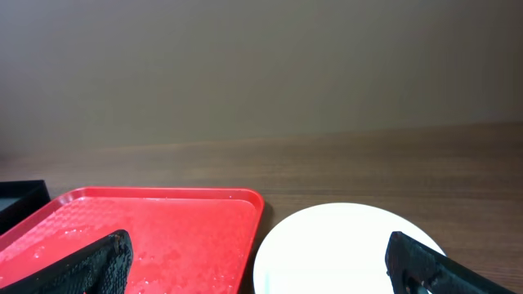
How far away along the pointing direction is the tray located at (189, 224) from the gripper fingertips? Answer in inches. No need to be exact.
9
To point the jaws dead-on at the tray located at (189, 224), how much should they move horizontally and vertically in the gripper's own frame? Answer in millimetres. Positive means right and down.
-102, 193
